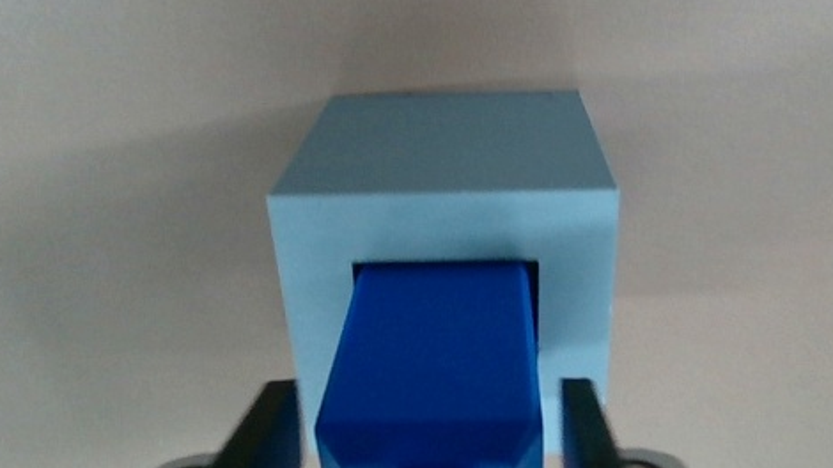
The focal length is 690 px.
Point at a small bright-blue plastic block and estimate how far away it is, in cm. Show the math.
Location: (428, 426)
Opposite edges: (316, 424), (541, 420)
Apparent size = √((541 - 316)² + (424 - 420)²) = 225 px
Real size ≈ 4.3 cm
Distance = focal length × real size / apparent size = 690 × 4.3 / 225 = 13.2 cm
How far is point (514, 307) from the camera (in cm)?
16.4
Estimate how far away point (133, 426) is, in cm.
30.9
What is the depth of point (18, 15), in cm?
23.5
